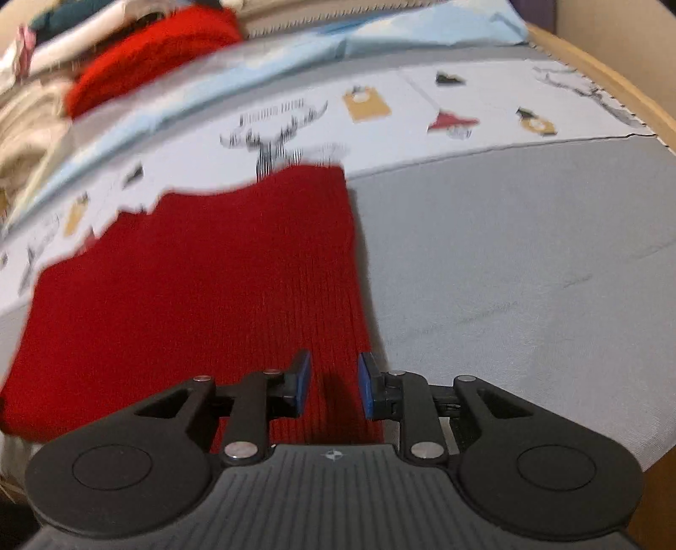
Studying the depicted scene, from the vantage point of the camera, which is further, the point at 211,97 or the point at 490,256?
the point at 211,97

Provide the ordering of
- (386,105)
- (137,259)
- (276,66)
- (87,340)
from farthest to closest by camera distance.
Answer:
(276,66) > (386,105) > (137,259) > (87,340)

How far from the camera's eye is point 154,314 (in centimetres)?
24.6

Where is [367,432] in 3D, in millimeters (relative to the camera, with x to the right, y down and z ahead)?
(17, 79, 157)

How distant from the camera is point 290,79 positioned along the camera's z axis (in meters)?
0.579

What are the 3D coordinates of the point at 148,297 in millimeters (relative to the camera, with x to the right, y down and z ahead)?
(-183, 12, 274)

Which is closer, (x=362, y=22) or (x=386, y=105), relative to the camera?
(x=386, y=105)

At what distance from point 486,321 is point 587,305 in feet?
0.325

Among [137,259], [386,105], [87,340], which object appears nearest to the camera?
[87,340]

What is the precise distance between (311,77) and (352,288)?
0.543 meters

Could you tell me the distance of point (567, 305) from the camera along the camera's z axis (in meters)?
0.211

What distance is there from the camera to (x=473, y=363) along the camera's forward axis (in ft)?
0.690

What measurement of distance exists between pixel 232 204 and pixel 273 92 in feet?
1.265

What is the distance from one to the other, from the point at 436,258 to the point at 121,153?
2.524ft

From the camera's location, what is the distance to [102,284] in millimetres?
300

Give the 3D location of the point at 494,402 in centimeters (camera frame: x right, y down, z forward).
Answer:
(4.6, 3.3, 7.8)

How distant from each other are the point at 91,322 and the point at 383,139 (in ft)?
1.323

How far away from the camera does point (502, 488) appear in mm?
43

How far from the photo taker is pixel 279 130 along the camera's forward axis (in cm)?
45.2

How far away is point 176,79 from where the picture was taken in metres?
0.679

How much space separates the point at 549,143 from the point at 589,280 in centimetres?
22.9

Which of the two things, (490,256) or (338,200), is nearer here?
(490,256)

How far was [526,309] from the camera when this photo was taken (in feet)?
0.723
